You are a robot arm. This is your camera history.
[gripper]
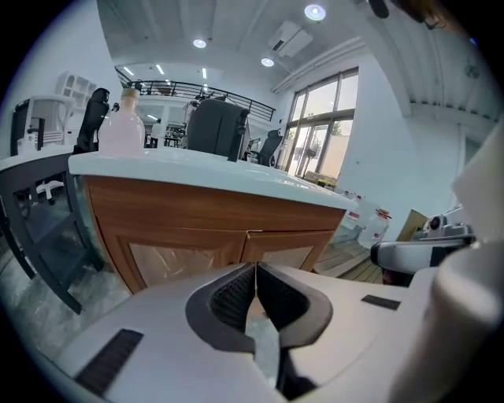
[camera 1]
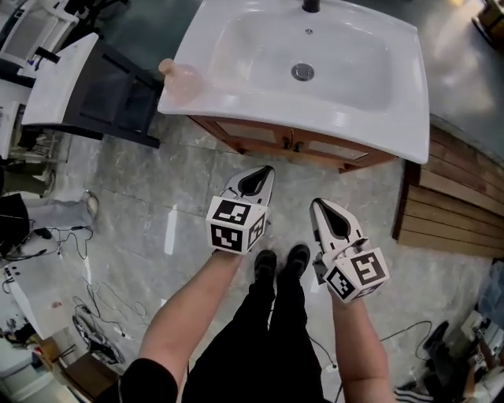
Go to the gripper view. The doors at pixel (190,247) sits 18.1 cm from the camera.
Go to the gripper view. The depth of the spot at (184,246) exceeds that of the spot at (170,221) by 2.3 cm.
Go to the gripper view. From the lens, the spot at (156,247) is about 16.1 cm away.
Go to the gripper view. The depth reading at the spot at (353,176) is 211.3 cm.
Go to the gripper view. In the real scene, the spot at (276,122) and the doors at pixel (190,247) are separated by 675.6 cm, point to point.
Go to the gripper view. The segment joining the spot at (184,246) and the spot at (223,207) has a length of 9.6 cm.
